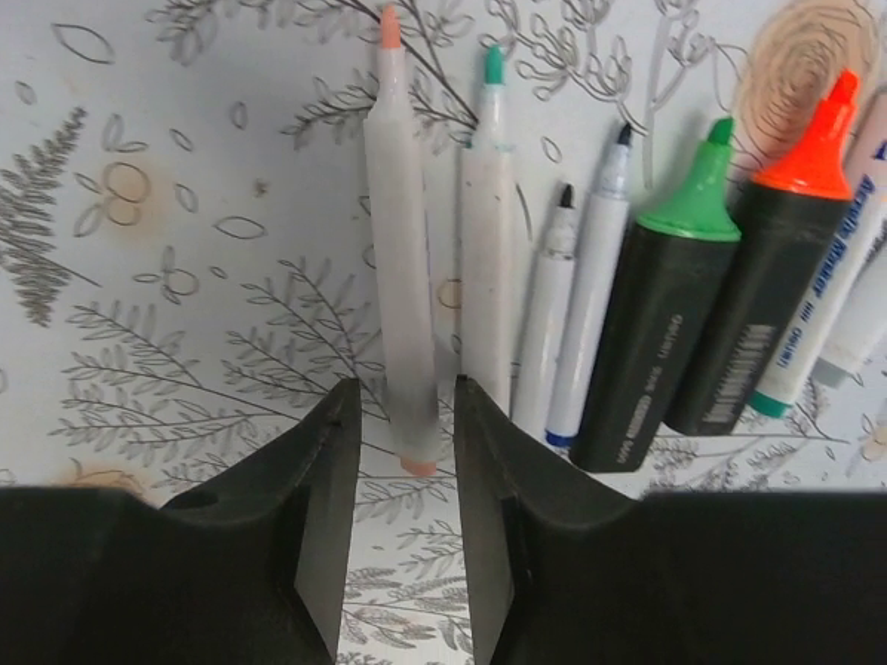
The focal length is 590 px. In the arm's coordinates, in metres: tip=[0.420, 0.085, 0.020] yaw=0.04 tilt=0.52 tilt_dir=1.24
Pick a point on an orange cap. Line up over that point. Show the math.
Orange cap: at (809, 168)
Where the gripper would land: (405, 384)
Error right in the image: about 0.096 m
Error up in the image: about 0.054 m
Image right, in the arm's axes = (cos(yaw), sin(yaw)) = (cos(0.04), sin(0.04)) = (0.999, 0.040)
Image up, in the arm's axes = (-sin(yaw), cos(yaw)) = (-0.040, 0.999)
Move = error right * image right + error up * image up = 0.096 * (0.999, 0.040) + 0.054 * (-0.040, 0.999) = (0.094, 0.058) m
New position = tip + move = (0.420, 0.085) + (0.094, 0.058) = (0.514, 0.143) m
Distance to move = sqrt(0.094^2 + 0.058^2) = 0.110 m
Lined up before moving (within 0.02 m)? 0.110 >= 0.02, so no
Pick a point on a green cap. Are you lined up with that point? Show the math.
Green cap: at (694, 213)
Where the gripper would land: (405, 384)
Error right in the image: about 0.068 m
Error up in the image: about 0.044 m
Image right, in the arm's axes = (cos(yaw), sin(yaw)) = (cos(0.04), sin(0.04)) = (0.999, 0.040)
Image up, in the arm's axes = (-sin(yaw), cos(yaw)) = (-0.040, 0.999)
Move = error right * image right + error up * image up = 0.068 * (0.999, 0.040) + 0.044 * (-0.040, 0.999) = (0.066, 0.047) m
New position = tip + move = (0.420, 0.085) + (0.066, 0.047) = (0.486, 0.132) m
Distance to move = sqrt(0.066^2 + 0.047^2) = 0.081 m
Lined up (within 0.02 m)? 0.081 >= 0.02, so no
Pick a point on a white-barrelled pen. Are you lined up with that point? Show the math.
White-barrelled pen: at (546, 322)
Where the gripper would land: (405, 384)
Error right in the image: about 0.036 m
Error up in the image: about 0.016 m
Image right, in the arm's axes = (cos(yaw), sin(yaw)) = (cos(0.04), sin(0.04)) = (0.999, 0.040)
Image up, in the arm's axes = (-sin(yaw), cos(yaw)) = (-0.040, 0.999)
Move = error right * image right + error up * image up = 0.036 * (0.999, 0.040) + 0.016 * (-0.040, 0.999) = (0.035, 0.017) m
New position = tip + move = (0.420, 0.085) + (0.035, 0.017) = (0.455, 0.102) m
Distance to move = sqrt(0.035^2 + 0.017^2) = 0.039 m
Lined up (within 0.02 m)? 0.039 >= 0.02, so no
